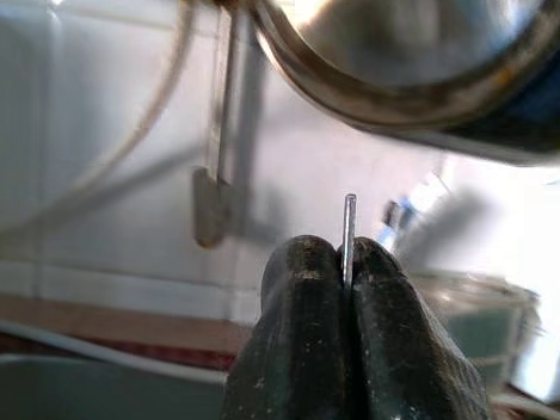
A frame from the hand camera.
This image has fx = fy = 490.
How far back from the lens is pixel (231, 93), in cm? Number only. 42.1
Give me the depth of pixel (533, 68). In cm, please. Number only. 38.5
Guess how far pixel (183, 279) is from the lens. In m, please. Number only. 0.479
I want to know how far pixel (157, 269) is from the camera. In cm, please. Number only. 47.5
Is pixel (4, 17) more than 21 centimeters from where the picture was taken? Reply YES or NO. YES
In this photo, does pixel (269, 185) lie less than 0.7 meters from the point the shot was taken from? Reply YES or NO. YES
